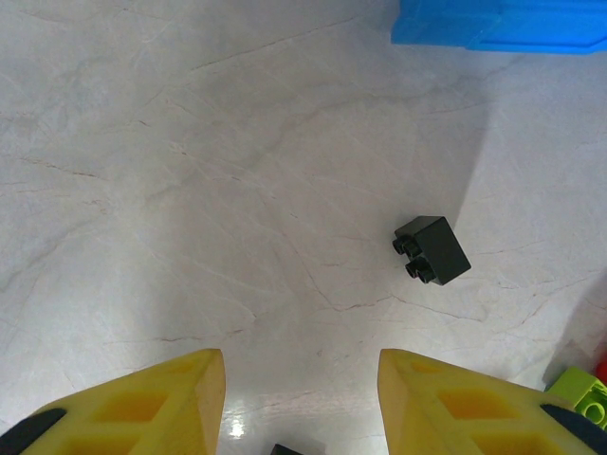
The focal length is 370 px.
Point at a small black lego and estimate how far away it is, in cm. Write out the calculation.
Pixel: (427, 239)
Edges: (413, 220), (446, 282)
Size in the image = √((446 - 413)² + (282 - 220)²) = 70 px
Actual size ≈ 3.9 cm
Distance from the camera = focal length · actual size / size in the image = 370 · 3.9 / 70 = 20.6 cm
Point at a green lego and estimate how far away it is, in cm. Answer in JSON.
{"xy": [576, 386], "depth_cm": 21.9}
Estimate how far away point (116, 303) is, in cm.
21.0
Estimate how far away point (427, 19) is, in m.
0.17
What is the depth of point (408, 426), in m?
0.07
